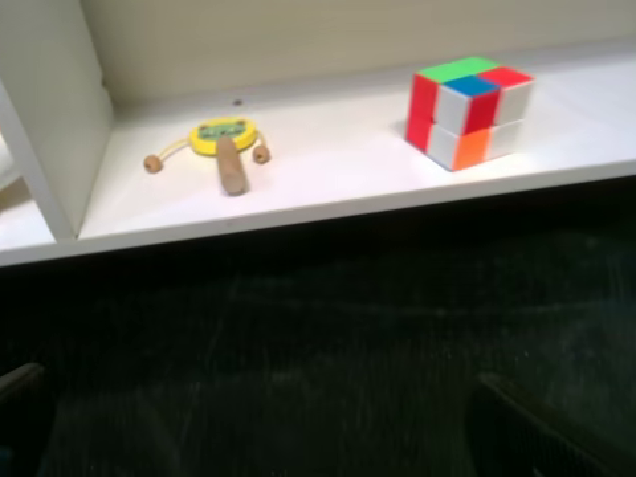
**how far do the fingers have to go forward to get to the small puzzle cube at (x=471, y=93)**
Roughly 180 mm

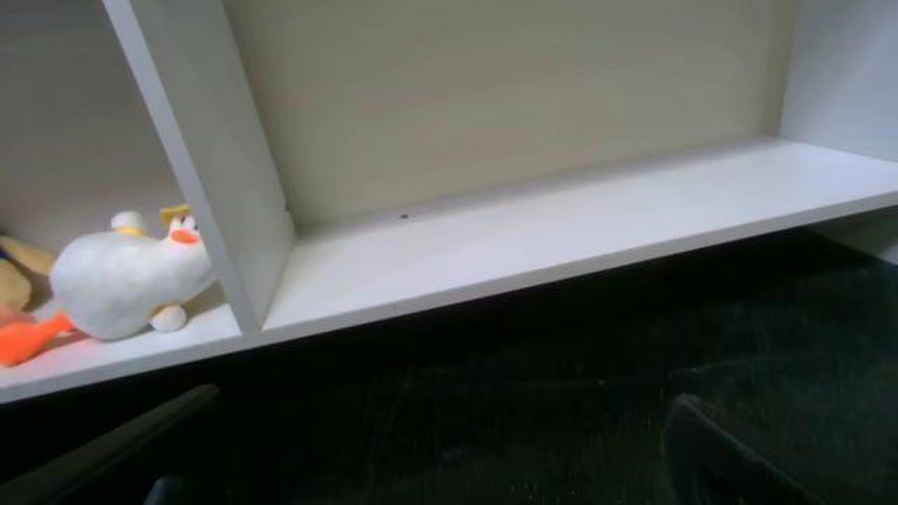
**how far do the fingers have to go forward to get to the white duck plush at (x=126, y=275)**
Roughly 188 mm

